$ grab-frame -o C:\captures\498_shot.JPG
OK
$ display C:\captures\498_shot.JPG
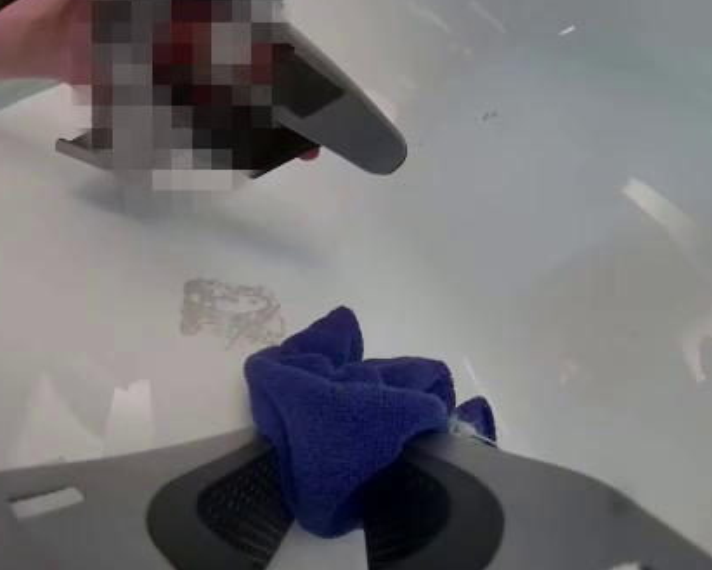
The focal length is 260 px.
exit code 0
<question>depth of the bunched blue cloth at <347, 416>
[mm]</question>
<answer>It's roughly 76mm from the lens.</answer>
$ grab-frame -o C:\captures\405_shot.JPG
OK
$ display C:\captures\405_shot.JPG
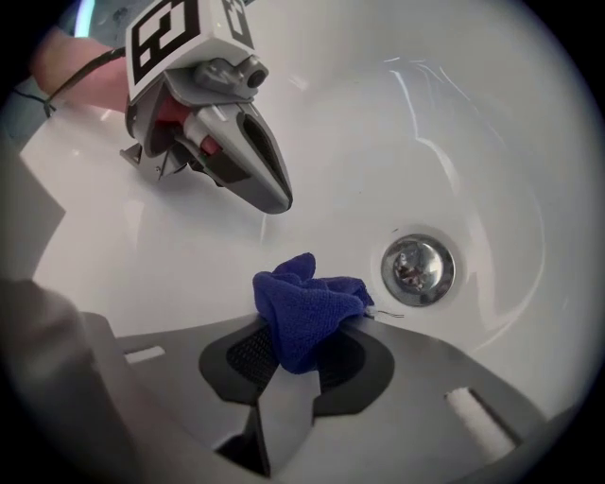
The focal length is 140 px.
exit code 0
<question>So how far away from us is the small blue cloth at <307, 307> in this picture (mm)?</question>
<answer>That's 75mm.</answer>
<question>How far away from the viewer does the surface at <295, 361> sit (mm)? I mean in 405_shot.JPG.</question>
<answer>That's 75mm.</answer>
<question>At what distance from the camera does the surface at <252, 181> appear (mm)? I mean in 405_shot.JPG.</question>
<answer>Approximately 98mm.</answer>
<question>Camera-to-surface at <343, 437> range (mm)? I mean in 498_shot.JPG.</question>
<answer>I'd say 75mm.</answer>
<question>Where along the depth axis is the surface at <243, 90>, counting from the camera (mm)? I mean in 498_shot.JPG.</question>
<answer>Estimated at 87mm.</answer>
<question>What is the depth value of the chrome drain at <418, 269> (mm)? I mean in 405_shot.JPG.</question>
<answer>The chrome drain at <418, 269> sits about 102mm away.</answer>
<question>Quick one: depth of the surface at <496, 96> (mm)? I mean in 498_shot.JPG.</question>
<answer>Close to 307mm.</answer>
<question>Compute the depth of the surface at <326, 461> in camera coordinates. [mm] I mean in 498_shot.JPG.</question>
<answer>That's 74mm.</answer>
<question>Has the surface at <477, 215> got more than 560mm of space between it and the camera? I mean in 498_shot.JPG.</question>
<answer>No</answer>
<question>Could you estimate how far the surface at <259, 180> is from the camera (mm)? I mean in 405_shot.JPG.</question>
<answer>Depth: 99mm.</answer>
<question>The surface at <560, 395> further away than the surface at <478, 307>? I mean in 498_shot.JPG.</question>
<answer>No</answer>
